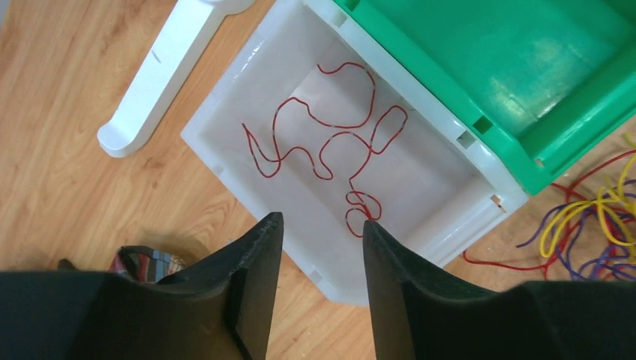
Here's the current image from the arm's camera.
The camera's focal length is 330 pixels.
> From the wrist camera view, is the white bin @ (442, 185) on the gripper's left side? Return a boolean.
false
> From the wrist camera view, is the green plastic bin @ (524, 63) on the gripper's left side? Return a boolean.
false
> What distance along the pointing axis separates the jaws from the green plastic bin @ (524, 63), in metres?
0.116 m
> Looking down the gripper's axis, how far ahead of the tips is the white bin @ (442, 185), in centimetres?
7.0 cm
